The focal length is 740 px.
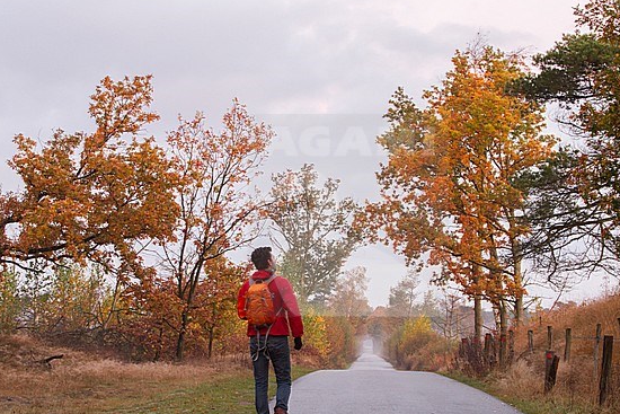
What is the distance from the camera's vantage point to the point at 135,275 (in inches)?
1110

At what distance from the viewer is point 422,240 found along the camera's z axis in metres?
30.9

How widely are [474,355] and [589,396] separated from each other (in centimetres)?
1219

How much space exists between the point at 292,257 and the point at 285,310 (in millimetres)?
50497

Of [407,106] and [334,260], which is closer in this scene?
[407,106]

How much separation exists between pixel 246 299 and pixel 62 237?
740 inches

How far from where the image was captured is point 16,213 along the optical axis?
85.2 feet

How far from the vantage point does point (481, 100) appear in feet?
93.0

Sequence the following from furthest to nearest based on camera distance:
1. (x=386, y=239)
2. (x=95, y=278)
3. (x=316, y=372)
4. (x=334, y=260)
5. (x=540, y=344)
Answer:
(x=334, y=260) > (x=95, y=278) > (x=386, y=239) > (x=316, y=372) > (x=540, y=344)

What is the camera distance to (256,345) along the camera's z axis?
892cm

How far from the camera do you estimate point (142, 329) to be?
94.7 feet

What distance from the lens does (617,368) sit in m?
13.0

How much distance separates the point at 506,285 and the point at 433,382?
9939 mm

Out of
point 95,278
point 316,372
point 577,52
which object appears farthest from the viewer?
point 95,278

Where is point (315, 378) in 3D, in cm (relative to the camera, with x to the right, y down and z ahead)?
(15, 491, 2127)

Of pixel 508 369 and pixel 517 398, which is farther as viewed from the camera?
pixel 508 369

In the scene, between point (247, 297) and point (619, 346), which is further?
point (619, 346)

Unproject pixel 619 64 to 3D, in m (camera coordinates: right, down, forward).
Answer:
(4.89, -2.24, 11.71)

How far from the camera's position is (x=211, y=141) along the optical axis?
97.0 feet

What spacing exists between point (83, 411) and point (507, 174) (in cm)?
2119

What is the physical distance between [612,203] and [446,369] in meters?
22.3

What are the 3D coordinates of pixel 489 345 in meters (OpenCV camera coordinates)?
(5.81, 4.48, 23.90)

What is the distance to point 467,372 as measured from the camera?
25549 mm
